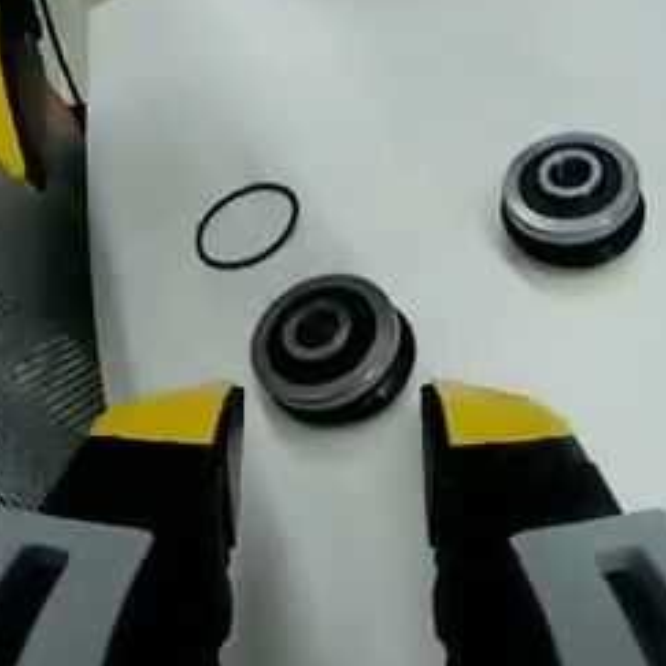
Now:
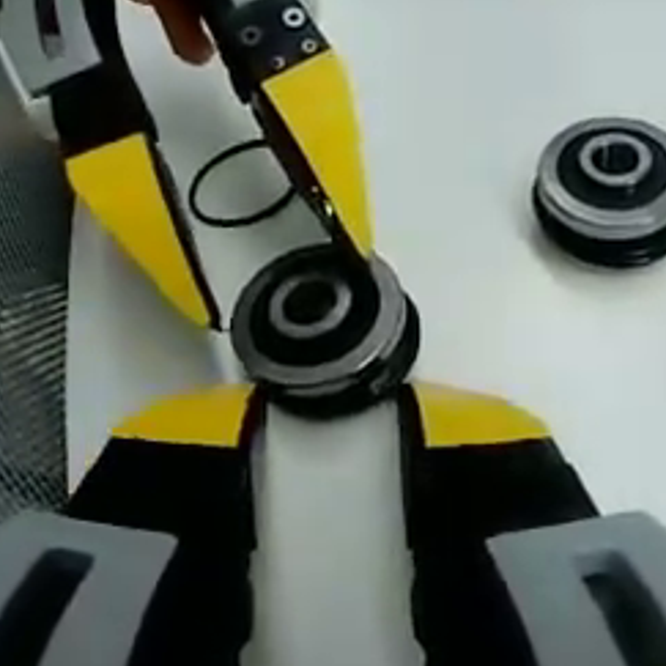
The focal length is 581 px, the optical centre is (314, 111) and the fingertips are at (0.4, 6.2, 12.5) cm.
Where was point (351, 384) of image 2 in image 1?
[357, 396]
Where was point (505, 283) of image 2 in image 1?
[483, 290]
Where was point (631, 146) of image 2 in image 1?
[584, 160]
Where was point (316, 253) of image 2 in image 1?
[320, 284]
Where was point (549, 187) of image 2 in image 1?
[513, 205]
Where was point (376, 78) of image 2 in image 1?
[348, 111]
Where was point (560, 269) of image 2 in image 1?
[529, 272]
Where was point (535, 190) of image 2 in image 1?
[502, 207]
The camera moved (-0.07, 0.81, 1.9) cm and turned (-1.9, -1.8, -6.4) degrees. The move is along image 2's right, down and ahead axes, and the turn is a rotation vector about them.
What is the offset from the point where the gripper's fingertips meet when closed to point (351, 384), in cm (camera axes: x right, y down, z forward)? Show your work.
In image 1: (357, 396)
Lens distortion: too large to triangulate
Estimated depth ≈ 11.2 cm
Right of the camera ≈ 0.8 cm
Down from the camera ≈ 5.7 cm
From the fingertips = (right, down, depth) - fingertips = (0.8, 5.7, 11.2) - (0.4, 6.2, 12.5) = (0.4, -0.5, -1.3) cm
Between the fingers? yes
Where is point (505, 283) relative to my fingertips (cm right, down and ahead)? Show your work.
In image 1: (483, 290)
Lens distortion: too large to triangulate
Estimated depth ≈ 13.7 cm
Right of the camera ≈ 4.8 cm
Down from the camera ≈ 4.3 cm
From the fingertips = (right, down, depth) - fingertips = (4.8, 4.3, 13.7) - (0.4, 6.2, 12.5) = (4.4, -1.9, 1.2) cm
Between the fingers? no
